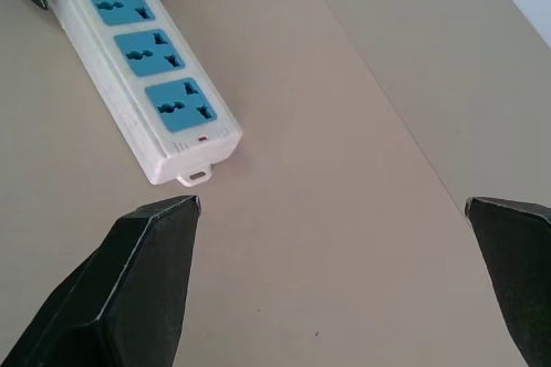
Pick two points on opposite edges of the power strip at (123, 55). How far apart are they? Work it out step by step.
Physical size ≈ 6.0 cm
Opposite edges: (91, 74), (175, 27)
Apparent size = √((175 - 91)² + (74 - 27)²) = 96 px
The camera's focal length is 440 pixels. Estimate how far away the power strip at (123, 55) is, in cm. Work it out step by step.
Depth = focal length × physical size / apparent size = 440 × 6.0 / 96 = 27.5 cm
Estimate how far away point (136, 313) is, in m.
0.066
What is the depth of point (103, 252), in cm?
6.8
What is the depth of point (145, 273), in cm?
7.0
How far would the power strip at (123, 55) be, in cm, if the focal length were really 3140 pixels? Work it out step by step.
Depth = focal length × physical size / apparent size = 3140 × 6.0 / 96 = 196.2 cm
